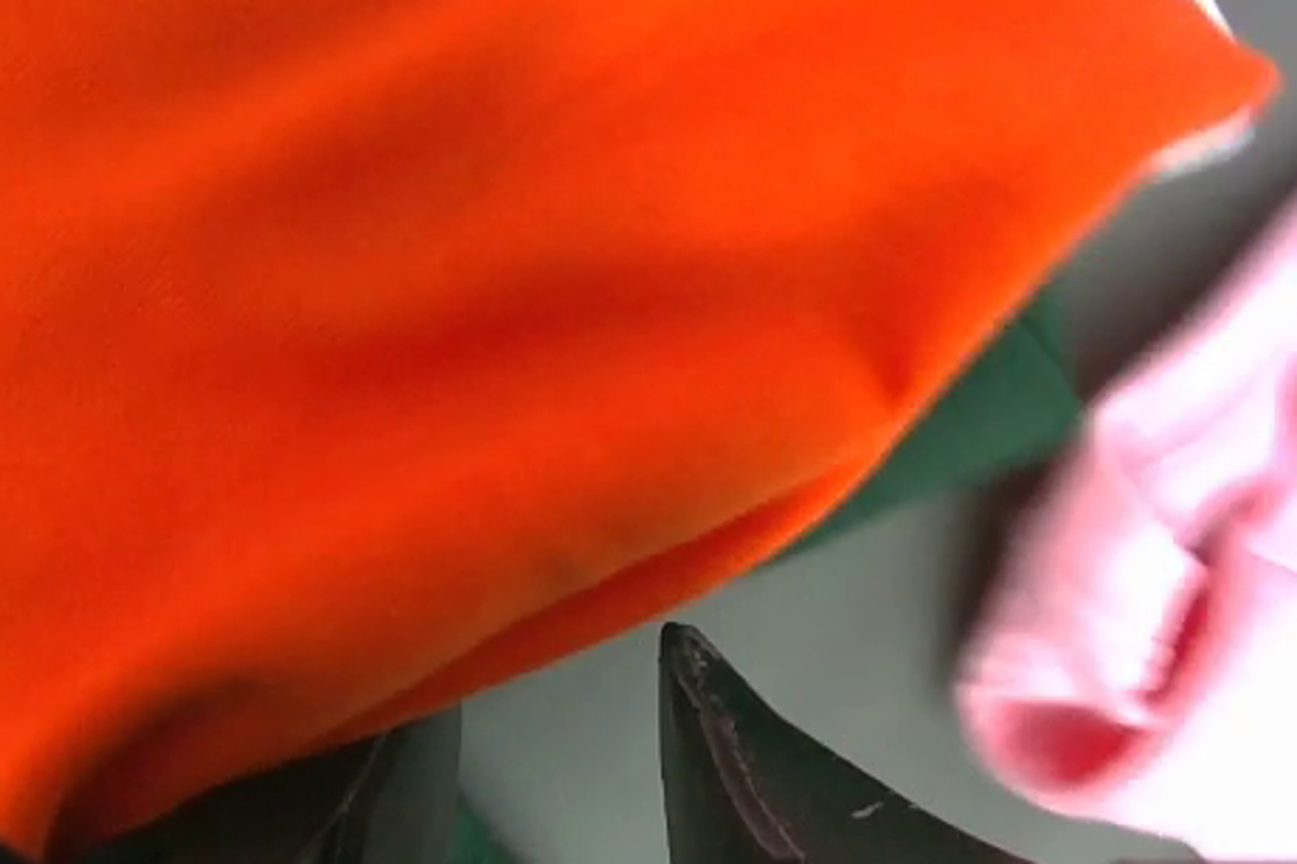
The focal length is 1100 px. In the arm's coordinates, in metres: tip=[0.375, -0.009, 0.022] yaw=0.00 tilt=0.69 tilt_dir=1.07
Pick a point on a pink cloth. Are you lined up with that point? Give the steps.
Pink cloth: pixel (1197, 665)
Spot straight below the gripper: (534, 634)
Offset right in the image ≈ 0.110 m
Offset up in the image ≈ -0.015 m
Image right, in the arm's axes = (cos(yaw), sin(yaw)) = (cos(0.00), sin(0.00)) = (1.000, 0.000)
Image up, in the arm's axes = (-sin(yaw), cos(yaw)) = (0.000, 1.000)
Move = offset right × image right + offset up × image up = 0.110 × (1.000, 0.000) + (-0.015) × (0.000, 1.000) = (0.110, -0.015) m
New position = tip + move = (0.375, -0.009) + (0.110, -0.015) = (0.485, -0.024) m
Distance to move = √(0.110² + (-0.015)²) = 0.111 m
Lined up (within 0.02 m)? 0.111 ≥ 0.02, so no
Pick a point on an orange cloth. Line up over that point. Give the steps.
Orange cloth: pixel (240, 291)
Spot straight below the gripper: (534, 634)
Offset right in the image ≈ -0.041 m
Offset up in the image ≈ 0.053 m
Image right, in the arm's axes = (cos(yaw), sin(yaw)) = (cos(0.00), sin(0.00)) = (1.000, 0.000)
Image up, in the arm's axes = (-sin(yaw), cos(yaw)) = (0.000, 1.000)
Move = offset right × image right + offset up × image up = -0.041 × (1.000, 0.000) + 0.053 × (0.000, 1.000) = (-0.041, 0.053) m
New position = tip + move = (0.375, -0.009) + (-0.041, 0.053) = (0.334, 0.044) m
Distance to move = √((-0.041)² + 0.053²) = 0.067 m
Lined up to begin with (within 0.02 m)? 0.067 ≥ 0.02, so no
